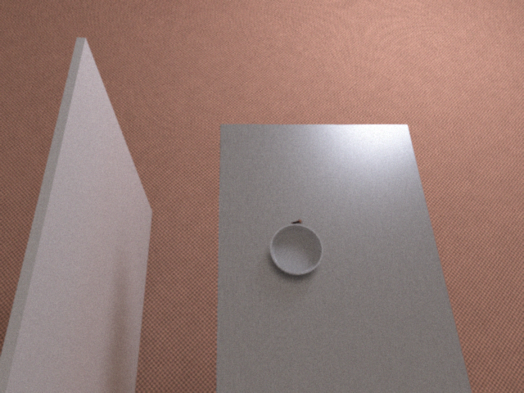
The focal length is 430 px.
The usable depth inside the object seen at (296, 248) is 2.8 centimetres.
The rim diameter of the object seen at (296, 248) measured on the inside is 12.7 centimetres.
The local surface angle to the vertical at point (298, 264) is 90°.
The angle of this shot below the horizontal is 61°.
